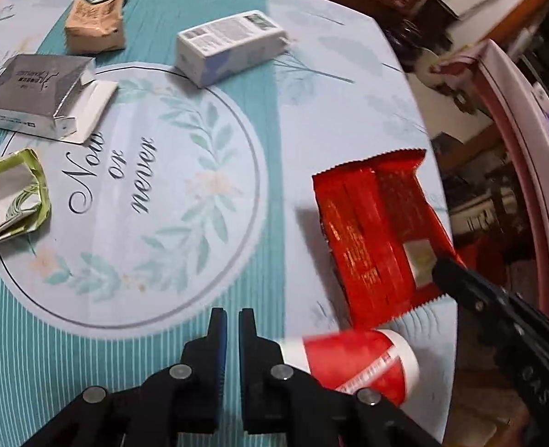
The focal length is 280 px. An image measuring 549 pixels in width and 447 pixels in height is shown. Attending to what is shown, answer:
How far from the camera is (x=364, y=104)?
0.904 ft

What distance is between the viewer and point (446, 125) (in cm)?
167.6

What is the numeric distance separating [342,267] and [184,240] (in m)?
0.102

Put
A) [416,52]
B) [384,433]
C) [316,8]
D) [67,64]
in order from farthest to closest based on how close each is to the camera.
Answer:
[416,52], [316,8], [67,64], [384,433]

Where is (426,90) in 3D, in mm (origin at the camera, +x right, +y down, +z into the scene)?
(1177, -1008, 1741)

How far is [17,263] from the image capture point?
0.122 m

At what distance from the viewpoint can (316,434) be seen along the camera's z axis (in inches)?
1.96

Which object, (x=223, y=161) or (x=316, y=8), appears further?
(x=316, y=8)

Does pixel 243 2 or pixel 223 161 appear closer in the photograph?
pixel 223 161

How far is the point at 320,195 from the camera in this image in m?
0.180

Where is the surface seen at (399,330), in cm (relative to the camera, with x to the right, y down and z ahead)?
(10.6, 8.4, 20.4)

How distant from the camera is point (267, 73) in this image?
24.0 cm

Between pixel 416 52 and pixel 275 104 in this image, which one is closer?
pixel 275 104

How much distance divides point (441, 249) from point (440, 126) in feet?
6.392

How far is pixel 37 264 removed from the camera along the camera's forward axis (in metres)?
0.128

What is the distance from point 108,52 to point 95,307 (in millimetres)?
223

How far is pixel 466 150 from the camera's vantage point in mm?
863

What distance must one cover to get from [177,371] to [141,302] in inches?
3.65

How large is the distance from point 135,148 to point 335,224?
0.145 m

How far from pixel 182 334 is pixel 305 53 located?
0.974ft

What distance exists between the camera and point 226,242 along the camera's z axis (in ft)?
0.581

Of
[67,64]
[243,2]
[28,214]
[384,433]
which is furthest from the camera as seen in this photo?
[243,2]

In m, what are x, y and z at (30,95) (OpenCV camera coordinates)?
(-0.180, -0.105, 0.138)
